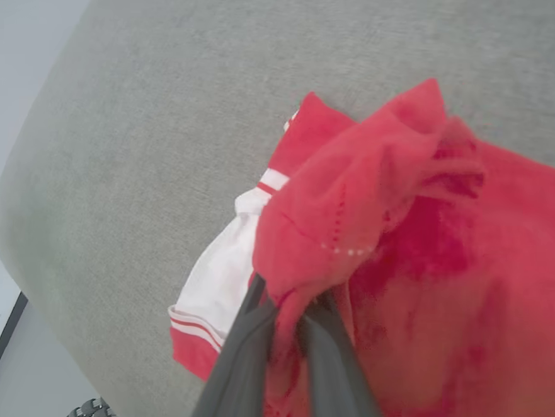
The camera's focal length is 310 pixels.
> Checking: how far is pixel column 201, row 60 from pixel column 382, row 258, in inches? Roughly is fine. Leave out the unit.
8
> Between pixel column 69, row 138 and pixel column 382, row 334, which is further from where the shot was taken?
pixel column 69, row 138
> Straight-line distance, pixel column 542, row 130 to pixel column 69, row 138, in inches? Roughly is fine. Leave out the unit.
16
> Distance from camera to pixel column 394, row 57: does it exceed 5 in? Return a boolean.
True
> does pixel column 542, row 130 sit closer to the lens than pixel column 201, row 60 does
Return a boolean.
True
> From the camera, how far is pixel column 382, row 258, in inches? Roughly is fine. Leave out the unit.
6
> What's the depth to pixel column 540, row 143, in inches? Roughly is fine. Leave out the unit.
5
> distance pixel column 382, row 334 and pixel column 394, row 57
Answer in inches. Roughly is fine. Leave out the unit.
6
